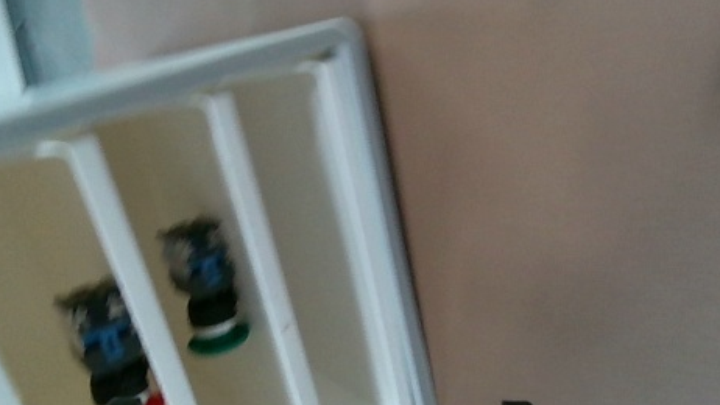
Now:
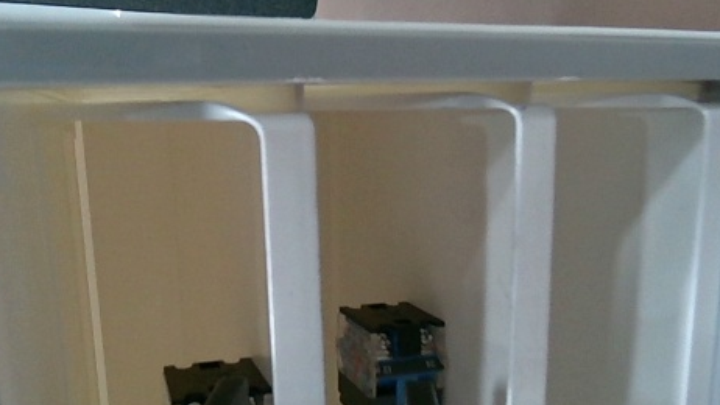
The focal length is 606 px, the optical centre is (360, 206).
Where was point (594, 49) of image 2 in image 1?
[237, 58]
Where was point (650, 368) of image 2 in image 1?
[343, 211]
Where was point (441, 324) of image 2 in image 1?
[215, 226]
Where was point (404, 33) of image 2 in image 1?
[129, 84]
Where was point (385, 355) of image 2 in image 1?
[191, 252]
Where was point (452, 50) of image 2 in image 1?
[158, 84]
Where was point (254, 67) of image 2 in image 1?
[58, 125]
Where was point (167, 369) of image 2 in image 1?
[56, 302]
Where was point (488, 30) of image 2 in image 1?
[174, 68]
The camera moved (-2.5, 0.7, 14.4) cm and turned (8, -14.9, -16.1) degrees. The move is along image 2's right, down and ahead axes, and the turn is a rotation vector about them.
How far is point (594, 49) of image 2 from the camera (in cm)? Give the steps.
Match in image 1: (237, 58)
Lens distortion: small
Corrected for the turn = (237, 58) rotated by (-8, 14.9, 16.1) degrees = (428, 140)
Parallax in x = 428 - 594 = -166 px
Pixels from centre = 428 - 360 = 68 px
Depth = (focal length × move right - pixels from centre × move ahead) / parallax = (606 × (-2.5) - 68 × 14.4) / (-166) = (-1515 - 979.2) / (-166) = -2494.2 / (-166) = 15.0 cm
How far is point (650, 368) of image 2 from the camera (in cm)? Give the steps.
Match in image 1: (343, 211)
Lens distortion: small
Corrected for the turn = (343, 211) rotated by (-8, 14.9, 16.1) degrees = (489, 314)
Parallax in x = 489 - 650 = -161 px
Pixels from centre = 489 - 360 = 129 px
Depth = (focal length × move right - pixels from centre × move ahead) / parallax = (606 × (-2.5) - 129 × 14.4) / (-161) = (-1515 - 1857.6) / (-161) = -3372.6 / (-161) = 20.9 cm
